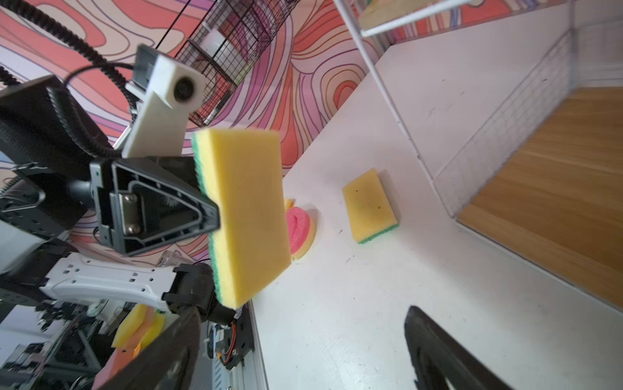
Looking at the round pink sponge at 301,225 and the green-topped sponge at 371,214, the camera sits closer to the green-topped sponge.
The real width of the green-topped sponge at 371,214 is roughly 0.07 m.
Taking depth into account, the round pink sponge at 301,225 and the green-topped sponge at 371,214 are 0.14 m apart.
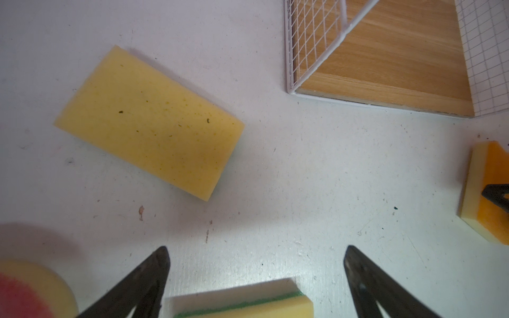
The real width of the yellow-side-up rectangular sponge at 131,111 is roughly 0.07 m.
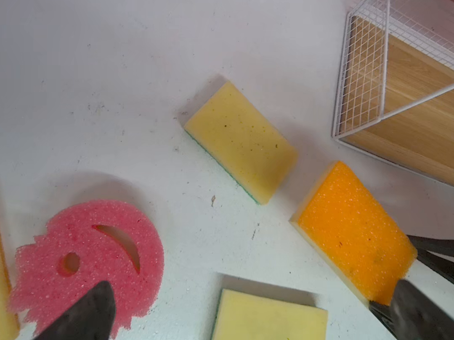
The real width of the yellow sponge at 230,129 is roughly 0.07 m.
